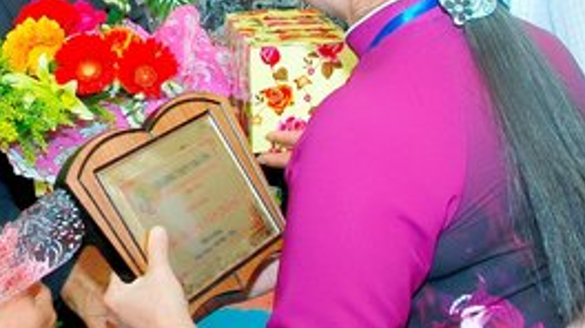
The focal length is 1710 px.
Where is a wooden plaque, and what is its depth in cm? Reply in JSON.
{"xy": [182, 198], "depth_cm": 172.9}
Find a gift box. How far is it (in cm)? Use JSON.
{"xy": [284, 67], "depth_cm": 210.0}
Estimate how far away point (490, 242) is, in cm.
145.5
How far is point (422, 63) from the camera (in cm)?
146.9
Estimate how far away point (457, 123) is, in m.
1.446
